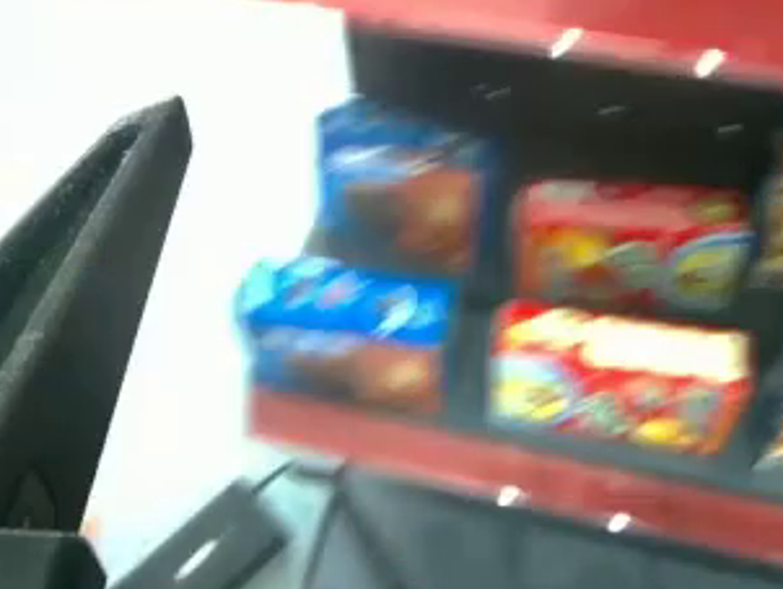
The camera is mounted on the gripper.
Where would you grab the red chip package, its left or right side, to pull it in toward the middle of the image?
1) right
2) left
2

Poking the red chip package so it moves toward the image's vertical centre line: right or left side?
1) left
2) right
2

